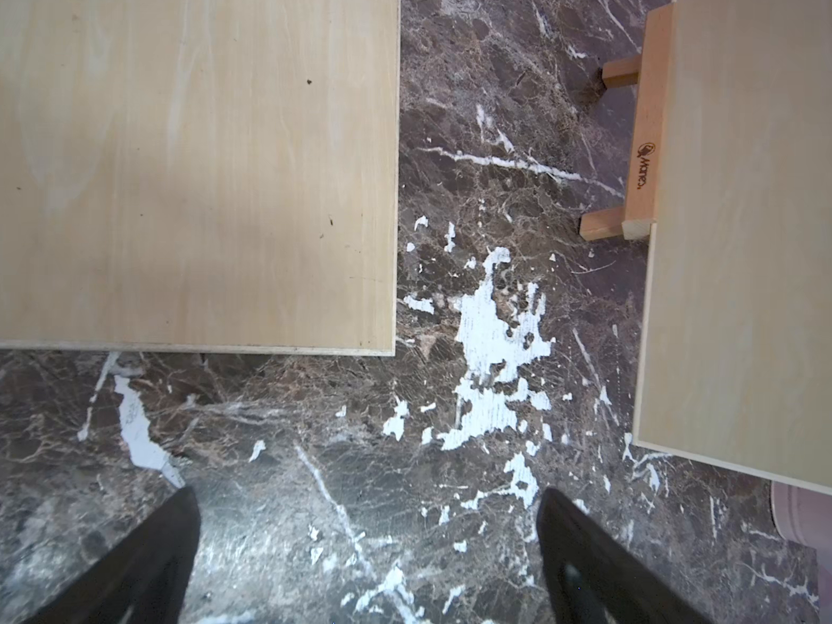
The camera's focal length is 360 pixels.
sideways and up-down TCP shift to the thin wooden board at (762, 233) (m; count right and down as positive): (0.26, -0.02)
